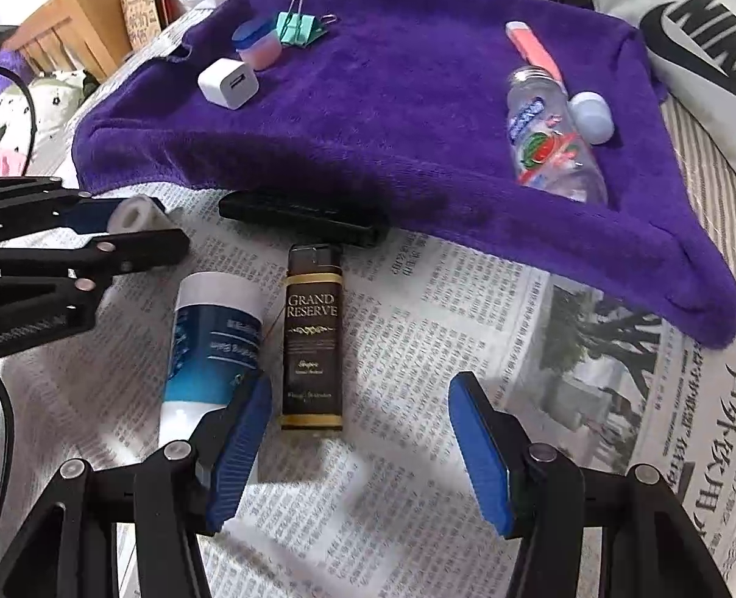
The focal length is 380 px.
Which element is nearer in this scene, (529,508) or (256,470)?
(529,508)

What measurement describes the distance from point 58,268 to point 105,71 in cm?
91.8

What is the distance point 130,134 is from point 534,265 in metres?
0.227

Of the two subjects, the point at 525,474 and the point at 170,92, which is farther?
the point at 170,92

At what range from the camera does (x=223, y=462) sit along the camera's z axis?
7.4cm

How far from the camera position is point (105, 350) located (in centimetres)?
15.6

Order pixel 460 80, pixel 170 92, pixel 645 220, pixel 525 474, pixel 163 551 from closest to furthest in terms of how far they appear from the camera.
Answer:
pixel 163 551 < pixel 525 474 < pixel 645 220 < pixel 460 80 < pixel 170 92

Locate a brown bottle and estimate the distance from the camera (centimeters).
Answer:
(313, 350), 13.7 centimeters

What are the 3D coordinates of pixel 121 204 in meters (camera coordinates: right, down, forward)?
(-0.126, -0.047, 0.157)

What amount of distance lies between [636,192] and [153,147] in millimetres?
251

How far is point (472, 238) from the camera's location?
14.9 cm

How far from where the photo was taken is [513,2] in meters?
0.196

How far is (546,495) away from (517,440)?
2.0 cm

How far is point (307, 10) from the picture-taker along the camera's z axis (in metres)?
0.250

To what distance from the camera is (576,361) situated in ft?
0.431

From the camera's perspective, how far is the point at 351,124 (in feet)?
0.624

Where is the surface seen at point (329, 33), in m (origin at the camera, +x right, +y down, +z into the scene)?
(-0.030, -0.207, 0.239)

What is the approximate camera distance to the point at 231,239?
17.6 centimetres
